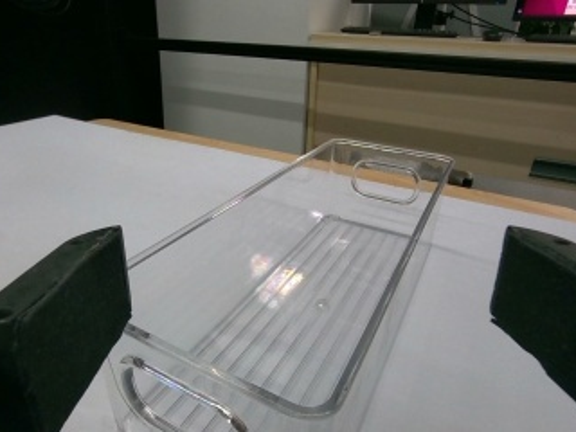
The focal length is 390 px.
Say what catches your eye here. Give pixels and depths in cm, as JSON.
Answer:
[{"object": "tray", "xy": [317, 270], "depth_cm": 28.1}]

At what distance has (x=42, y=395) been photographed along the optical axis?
61 mm

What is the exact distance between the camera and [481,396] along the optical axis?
19.1 cm

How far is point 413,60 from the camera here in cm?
102.8

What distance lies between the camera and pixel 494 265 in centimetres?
30.1

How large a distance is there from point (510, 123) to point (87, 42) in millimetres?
1518

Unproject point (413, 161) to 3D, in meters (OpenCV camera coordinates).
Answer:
(0.096, -0.042, 0.303)

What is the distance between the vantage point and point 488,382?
0.20 metres

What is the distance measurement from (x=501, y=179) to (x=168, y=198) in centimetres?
128.5

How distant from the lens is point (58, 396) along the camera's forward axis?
0.215 ft

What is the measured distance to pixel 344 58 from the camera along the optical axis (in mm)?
1109

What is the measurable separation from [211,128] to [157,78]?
1.043 ft

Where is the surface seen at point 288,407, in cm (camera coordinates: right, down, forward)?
(0.0, 4.8, 9.8)

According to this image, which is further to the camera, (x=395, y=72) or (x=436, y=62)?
(x=395, y=72)

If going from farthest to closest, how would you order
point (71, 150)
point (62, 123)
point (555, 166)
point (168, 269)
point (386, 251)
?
point (555, 166)
point (62, 123)
point (71, 150)
point (386, 251)
point (168, 269)

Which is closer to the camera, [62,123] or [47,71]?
[62,123]

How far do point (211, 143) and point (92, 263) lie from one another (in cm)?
58.1

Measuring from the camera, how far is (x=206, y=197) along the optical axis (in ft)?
1.29
